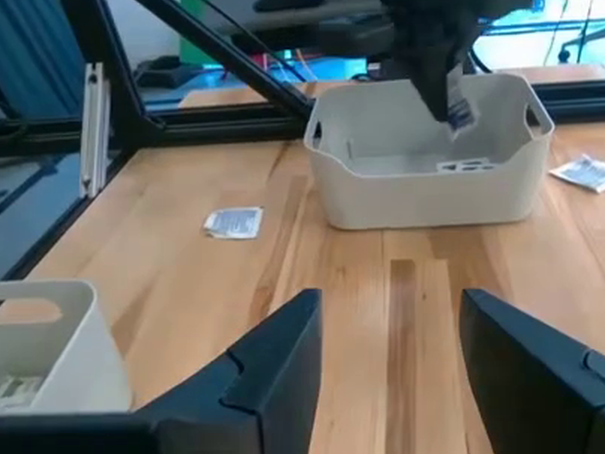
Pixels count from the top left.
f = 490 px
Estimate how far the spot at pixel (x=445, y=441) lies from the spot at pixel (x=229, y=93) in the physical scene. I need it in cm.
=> ~58.2 centimetres.
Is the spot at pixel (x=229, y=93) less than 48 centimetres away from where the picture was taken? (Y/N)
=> N.
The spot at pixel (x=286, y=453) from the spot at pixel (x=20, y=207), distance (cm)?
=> ~258.9 centimetres.
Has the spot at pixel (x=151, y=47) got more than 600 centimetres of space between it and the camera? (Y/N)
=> N.
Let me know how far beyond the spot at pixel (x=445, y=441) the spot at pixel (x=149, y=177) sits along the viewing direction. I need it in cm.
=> ~30.3 centimetres.
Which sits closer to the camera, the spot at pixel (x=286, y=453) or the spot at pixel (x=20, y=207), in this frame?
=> The spot at pixel (x=286, y=453).
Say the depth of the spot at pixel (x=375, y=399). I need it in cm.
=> ~28.6 centimetres.
